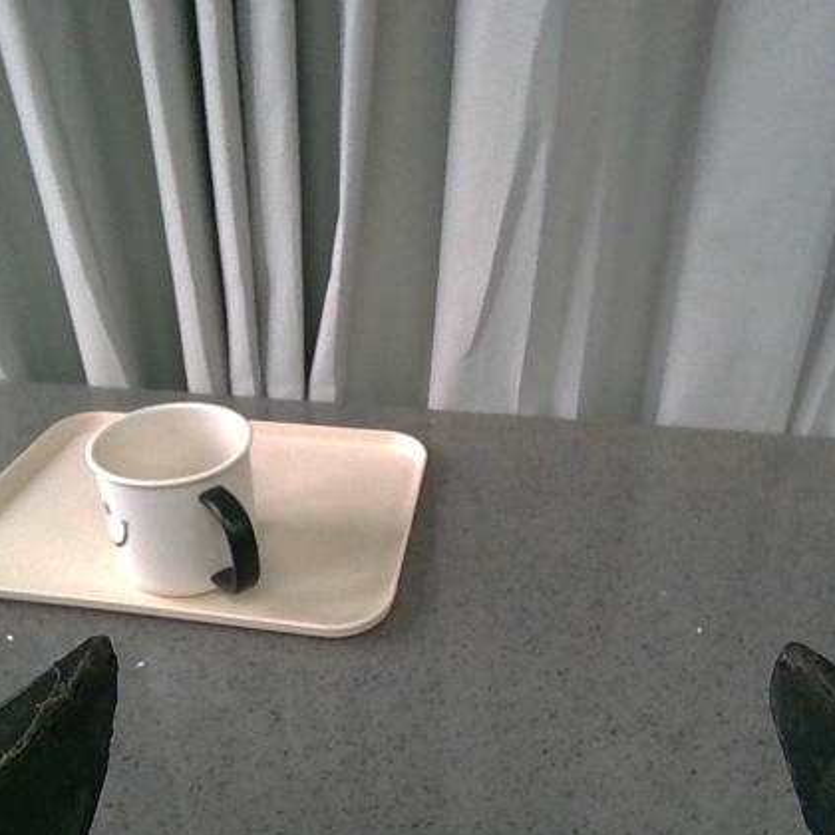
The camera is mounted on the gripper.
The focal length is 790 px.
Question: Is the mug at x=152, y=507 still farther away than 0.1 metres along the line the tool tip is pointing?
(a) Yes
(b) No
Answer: a

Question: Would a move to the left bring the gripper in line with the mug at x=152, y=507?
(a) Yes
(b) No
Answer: a

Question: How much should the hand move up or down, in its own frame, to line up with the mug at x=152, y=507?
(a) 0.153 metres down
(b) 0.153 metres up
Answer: a

